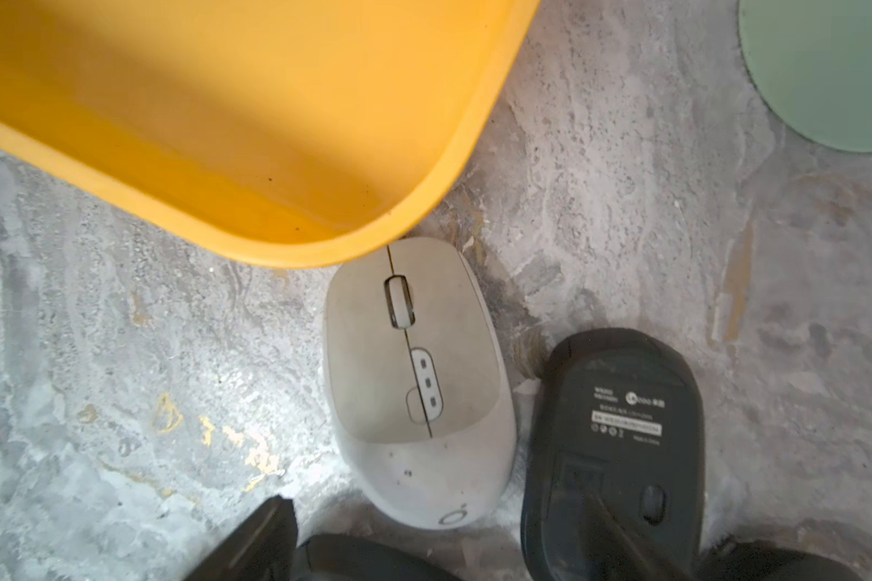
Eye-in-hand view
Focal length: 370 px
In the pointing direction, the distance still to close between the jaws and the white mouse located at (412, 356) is 4.0 centimeters.
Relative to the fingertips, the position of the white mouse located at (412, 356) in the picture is higher.
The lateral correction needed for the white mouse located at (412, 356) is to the left.
